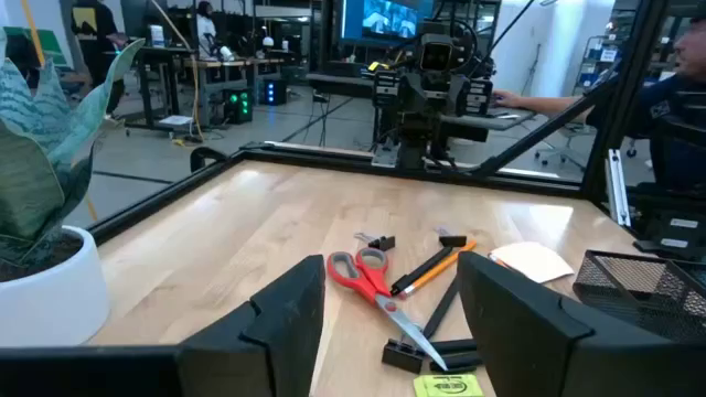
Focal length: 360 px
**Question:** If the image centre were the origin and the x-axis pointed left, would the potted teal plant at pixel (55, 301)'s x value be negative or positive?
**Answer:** positive

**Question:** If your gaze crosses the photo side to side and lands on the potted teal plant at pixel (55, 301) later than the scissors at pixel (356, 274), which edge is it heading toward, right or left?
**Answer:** left

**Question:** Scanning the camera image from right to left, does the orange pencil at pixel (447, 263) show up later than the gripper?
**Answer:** no

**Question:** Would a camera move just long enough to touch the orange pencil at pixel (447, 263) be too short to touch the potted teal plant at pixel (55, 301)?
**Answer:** no

